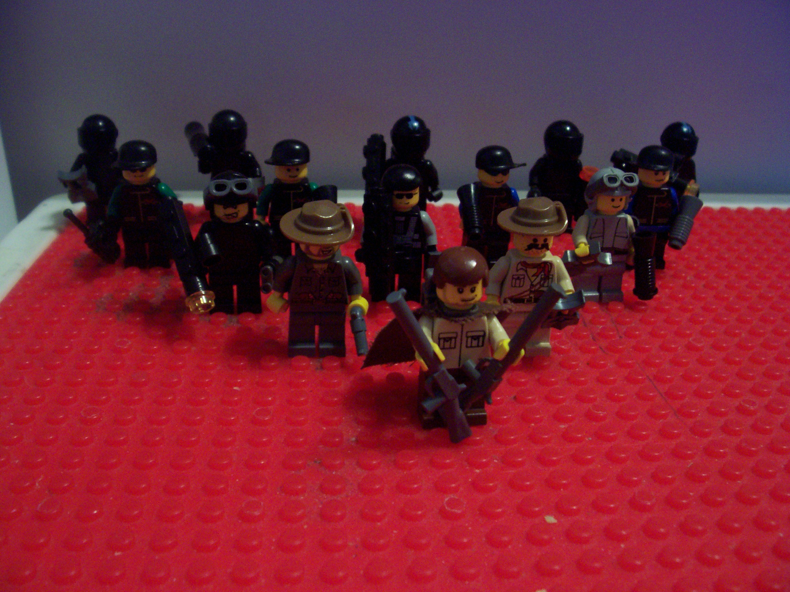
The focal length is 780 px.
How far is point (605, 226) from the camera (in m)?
0.226
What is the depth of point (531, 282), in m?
0.194
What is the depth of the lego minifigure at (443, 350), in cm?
17.4
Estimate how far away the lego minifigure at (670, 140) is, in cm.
29.6
